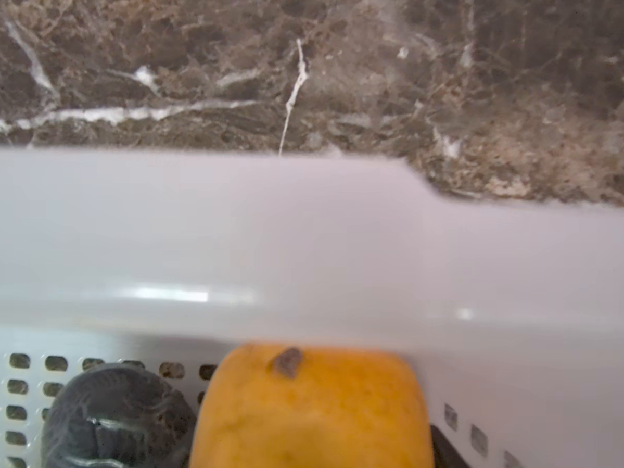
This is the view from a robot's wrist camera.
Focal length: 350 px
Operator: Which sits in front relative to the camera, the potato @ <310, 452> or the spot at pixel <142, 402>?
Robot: The potato @ <310, 452>
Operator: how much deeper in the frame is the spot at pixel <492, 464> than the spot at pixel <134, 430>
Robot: Roughly 2.9 cm
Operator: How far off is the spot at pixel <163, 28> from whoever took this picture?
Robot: Roughly 14.5 cm
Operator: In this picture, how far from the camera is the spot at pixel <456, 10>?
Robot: Roughly 13.8 cm
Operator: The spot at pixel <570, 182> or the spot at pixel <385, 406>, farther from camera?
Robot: The spot at pixel <570, 182>
